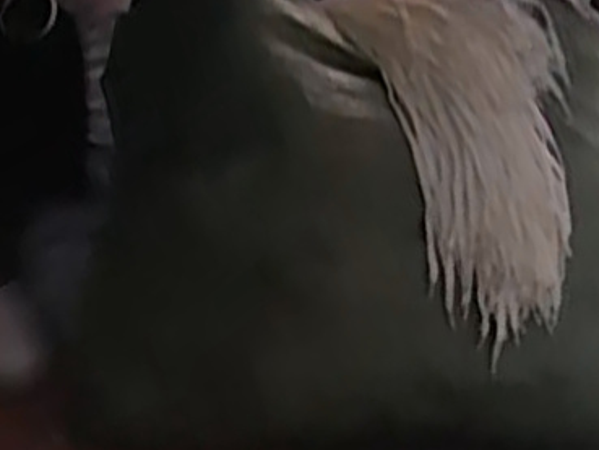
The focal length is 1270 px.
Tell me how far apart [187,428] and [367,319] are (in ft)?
0.749

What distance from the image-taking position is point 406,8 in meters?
1.480

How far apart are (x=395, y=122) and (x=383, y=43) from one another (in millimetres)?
98

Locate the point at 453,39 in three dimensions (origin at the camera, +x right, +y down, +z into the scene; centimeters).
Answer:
(17.1, -20.6, 143.1)

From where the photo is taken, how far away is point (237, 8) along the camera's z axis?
1.412 meters

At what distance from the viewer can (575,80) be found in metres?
1.451

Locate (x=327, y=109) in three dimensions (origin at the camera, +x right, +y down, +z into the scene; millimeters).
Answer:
(29, -124, 1367)

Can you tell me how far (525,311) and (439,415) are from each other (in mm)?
146

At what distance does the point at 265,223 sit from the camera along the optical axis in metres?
1.340

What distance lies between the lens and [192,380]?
136.4 cm

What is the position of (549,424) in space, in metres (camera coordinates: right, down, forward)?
(0.285, 0.228, 1.474)

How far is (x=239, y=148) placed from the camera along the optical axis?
1.334 meters

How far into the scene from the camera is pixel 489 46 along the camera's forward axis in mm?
1427

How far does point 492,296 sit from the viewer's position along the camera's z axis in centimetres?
137.0

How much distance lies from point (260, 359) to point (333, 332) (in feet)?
0.275

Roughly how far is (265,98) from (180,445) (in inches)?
15.23

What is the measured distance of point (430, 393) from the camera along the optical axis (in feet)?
4.553

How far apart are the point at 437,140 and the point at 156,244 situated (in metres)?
0.323
